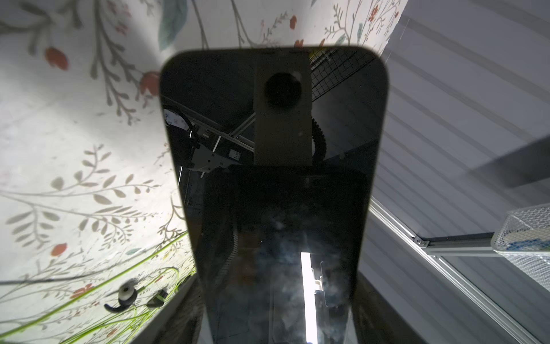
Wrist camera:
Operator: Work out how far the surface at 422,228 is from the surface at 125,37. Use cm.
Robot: 83.6
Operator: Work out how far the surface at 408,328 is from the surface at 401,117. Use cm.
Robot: 49.0
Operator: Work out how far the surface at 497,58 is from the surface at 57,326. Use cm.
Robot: 56.6
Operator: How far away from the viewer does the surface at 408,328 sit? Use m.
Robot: 0.062
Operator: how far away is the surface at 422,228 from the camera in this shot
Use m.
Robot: 0.653
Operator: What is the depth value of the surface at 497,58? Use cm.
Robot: 27.5
